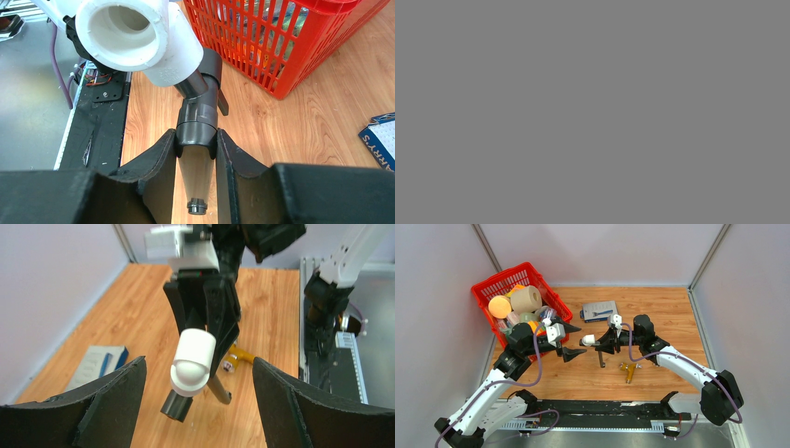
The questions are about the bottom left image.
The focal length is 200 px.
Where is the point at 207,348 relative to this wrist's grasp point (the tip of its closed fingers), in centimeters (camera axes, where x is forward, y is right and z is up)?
(2.7, 0.7, 0.8)

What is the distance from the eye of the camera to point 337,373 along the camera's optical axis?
0.451 metres

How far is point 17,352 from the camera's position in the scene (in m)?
0.553

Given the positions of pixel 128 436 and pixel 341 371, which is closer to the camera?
pixel 128 436

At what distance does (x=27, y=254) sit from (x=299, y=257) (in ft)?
2.831

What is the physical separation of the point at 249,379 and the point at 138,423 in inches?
10.77

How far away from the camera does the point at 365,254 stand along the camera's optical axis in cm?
37.2

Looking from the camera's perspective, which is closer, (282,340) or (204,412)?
(204,412)

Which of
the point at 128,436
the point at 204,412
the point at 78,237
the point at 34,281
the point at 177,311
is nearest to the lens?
the point at 128,436

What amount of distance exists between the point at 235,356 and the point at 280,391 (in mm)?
394

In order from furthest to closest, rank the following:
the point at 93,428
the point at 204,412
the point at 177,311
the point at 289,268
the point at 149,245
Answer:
the point at 289,268
the point at 204,412
the point at 177,311
the point at 149,245
the point at 93,428

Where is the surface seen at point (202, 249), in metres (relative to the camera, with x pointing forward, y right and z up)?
(0.197, 0.002, 0.087)

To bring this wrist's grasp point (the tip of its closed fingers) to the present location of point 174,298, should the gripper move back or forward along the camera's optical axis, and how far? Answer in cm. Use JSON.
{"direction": "forward", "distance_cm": 8.8}

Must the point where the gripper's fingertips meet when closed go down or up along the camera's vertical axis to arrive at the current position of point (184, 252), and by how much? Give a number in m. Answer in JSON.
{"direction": "up", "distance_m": 0.104}

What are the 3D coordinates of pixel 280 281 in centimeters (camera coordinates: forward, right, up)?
(67.7, 26.8, 19.0)

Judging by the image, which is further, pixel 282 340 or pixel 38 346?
pixel 38 346

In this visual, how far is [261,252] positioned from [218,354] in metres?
0.148

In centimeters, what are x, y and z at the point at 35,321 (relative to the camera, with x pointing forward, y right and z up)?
(58.7, -48.8, 4.7)

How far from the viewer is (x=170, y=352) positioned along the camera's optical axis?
1.846ft

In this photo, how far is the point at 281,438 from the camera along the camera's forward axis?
0.097 meters

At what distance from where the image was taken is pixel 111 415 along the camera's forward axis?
89 mm

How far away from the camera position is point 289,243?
27.0 centimetres

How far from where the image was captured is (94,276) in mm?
763

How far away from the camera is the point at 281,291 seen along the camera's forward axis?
64.8 cm

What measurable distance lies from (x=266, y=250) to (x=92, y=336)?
593 mm

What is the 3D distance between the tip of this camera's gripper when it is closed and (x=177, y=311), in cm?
11.3

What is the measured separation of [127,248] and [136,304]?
0.346 meters
